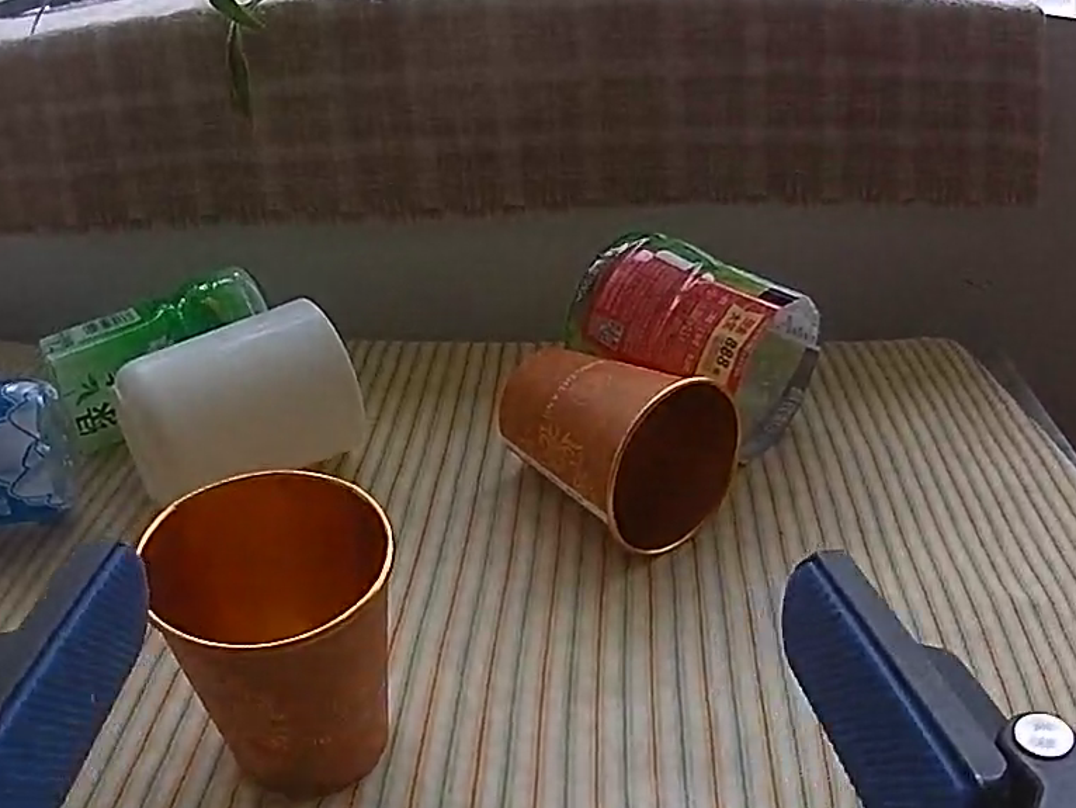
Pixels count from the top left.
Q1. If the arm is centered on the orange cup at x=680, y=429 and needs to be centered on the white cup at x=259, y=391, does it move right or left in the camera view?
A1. left

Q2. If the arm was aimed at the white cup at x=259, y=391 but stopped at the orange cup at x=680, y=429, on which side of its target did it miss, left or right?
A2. right

